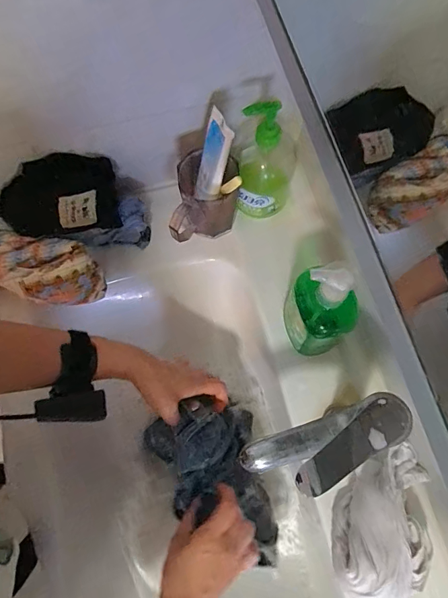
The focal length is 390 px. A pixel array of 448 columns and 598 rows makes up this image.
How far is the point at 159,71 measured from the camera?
43.9 cm

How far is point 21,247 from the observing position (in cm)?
50.1

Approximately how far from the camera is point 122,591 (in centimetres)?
47.5

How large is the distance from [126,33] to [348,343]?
41.7 centimetres

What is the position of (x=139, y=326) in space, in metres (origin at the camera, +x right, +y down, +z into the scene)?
(-0.134, 0.047, 0.617)

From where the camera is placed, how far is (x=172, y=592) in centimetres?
36.8

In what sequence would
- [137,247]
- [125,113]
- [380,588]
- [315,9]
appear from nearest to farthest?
1. [380,588]
2. [315,9]
3. [125,113]
4. [137,247]

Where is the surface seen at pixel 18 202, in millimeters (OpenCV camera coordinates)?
(-274, -125, 536)

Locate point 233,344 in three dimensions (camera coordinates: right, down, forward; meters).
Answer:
(0.015, 0.075, 0.617)

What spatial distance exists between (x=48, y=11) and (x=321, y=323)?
384mm

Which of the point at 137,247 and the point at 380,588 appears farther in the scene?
the point at 137,247

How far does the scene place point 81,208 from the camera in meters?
0.49

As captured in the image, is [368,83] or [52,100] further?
[368,83]

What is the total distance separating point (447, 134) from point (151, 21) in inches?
16.47

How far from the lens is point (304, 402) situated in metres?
0.51

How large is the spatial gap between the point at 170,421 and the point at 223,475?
0.09 meters

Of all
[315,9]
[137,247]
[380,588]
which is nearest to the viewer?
[380,588]

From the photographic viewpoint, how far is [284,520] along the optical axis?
0.51m

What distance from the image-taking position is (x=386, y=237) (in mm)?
580

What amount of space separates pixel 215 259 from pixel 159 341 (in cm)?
16.2

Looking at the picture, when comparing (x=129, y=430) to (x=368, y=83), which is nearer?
(x=368, y=83)

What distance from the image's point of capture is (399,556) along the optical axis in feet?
1.21

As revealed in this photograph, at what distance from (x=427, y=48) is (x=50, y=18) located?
16.67 inches
